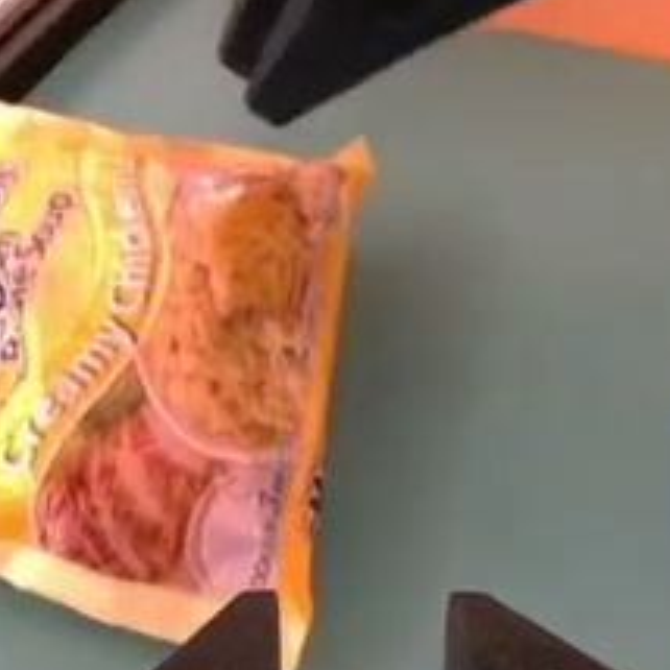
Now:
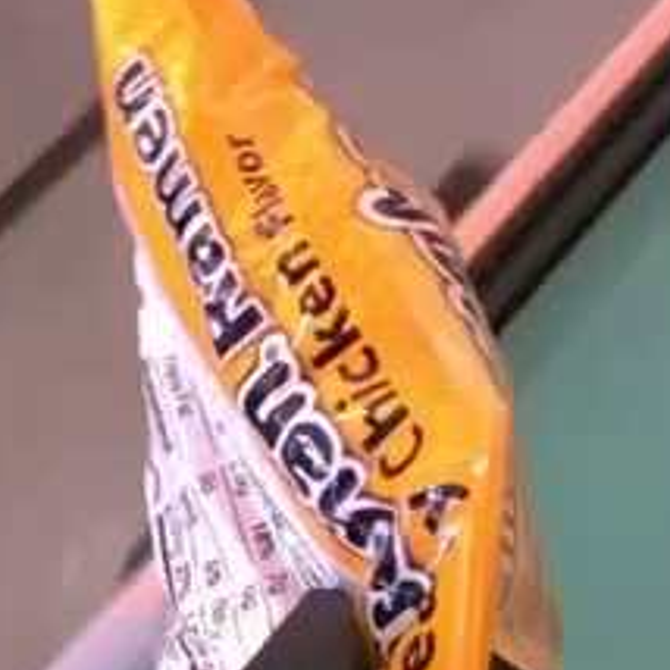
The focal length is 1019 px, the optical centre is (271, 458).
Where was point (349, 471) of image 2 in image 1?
moved
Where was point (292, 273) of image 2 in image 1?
moved
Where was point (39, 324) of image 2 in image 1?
out of view
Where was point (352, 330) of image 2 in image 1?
moved
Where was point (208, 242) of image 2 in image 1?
moved
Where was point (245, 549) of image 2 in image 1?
moved
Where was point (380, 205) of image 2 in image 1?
moved
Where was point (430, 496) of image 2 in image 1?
moved
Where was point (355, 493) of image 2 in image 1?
moved
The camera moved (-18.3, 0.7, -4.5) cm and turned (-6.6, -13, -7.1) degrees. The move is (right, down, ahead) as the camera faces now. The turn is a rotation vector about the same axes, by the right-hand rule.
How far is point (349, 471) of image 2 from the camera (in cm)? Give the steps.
Match in image 1: it moved, so can't triangulate
Estimated depth ≈ 9.8 cm
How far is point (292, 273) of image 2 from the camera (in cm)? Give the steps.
Match in image 1: it moved, so can't triangulate
Estimated depth ≈ 10.8 cm
